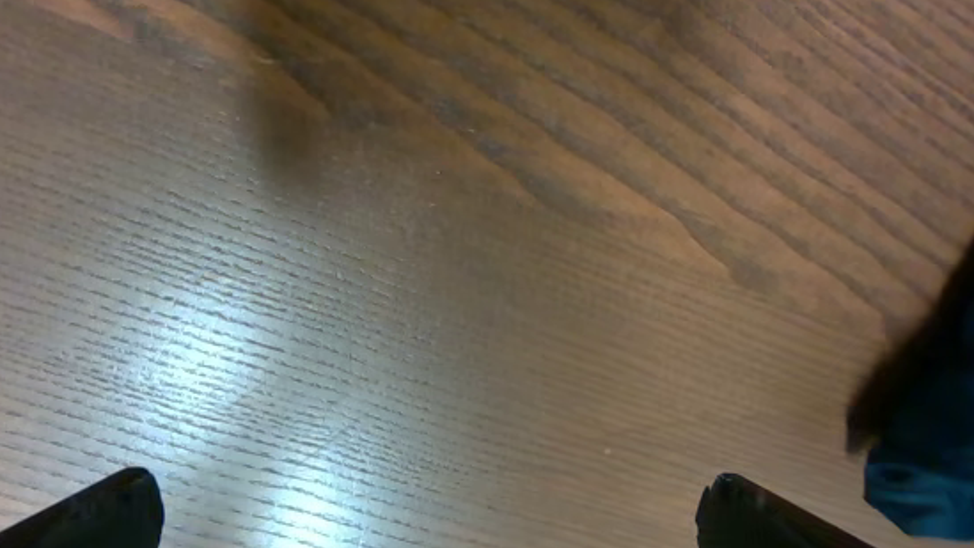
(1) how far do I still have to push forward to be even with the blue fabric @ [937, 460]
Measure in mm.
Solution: 119 mm
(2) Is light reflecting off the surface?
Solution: Yes, there are bright reflections on it.
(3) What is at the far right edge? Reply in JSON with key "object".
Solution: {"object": "dark blue fabric"}
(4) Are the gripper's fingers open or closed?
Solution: open
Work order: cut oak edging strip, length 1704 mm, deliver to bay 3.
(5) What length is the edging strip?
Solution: 1704 mm
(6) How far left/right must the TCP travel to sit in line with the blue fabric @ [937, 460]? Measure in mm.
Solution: 215 mm right
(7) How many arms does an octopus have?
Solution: eight
